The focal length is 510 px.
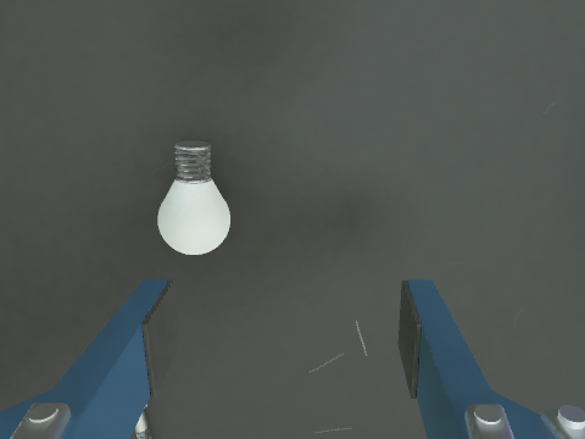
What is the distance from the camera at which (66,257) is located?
0.953 ft

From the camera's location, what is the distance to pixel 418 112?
0.818 ft

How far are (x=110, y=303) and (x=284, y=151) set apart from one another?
0.438ft

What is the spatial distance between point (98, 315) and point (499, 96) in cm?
24.7

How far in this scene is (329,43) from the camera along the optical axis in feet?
0.794

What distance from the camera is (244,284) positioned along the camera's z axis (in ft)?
0.946

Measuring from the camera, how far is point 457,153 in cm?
25.5

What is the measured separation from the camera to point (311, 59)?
24.5 centimetres

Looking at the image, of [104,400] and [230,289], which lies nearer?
[104,400]

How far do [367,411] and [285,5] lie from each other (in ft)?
0.766

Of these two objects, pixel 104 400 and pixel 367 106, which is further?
pixel 367 106

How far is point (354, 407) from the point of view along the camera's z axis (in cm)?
31.2

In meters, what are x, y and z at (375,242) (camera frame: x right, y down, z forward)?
(0.045, 0.012, 0.274)

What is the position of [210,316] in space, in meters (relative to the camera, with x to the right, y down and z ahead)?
(-0.047, 0.055, 0.297)

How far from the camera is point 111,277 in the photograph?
293 millimetres

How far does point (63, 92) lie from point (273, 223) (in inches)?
4.79

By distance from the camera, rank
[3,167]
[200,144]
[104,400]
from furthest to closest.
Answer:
[3,167], [200,144], [104,400]

